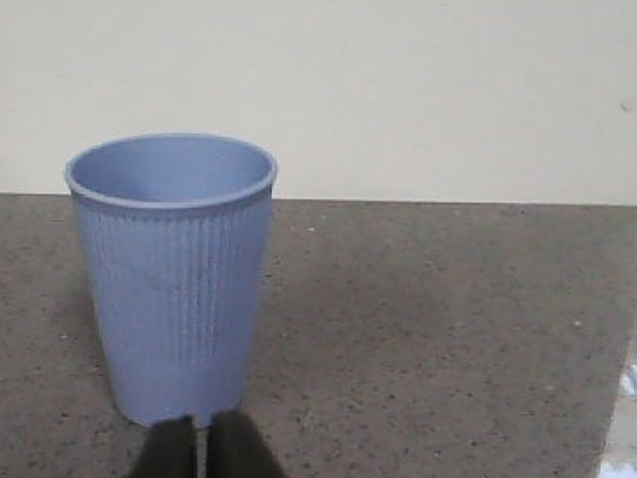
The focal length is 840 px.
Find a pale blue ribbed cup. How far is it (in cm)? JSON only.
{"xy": [173, 206], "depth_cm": 29.2}
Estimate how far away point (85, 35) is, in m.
0.543
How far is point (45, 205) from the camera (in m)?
0.573
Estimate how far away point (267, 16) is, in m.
0.529
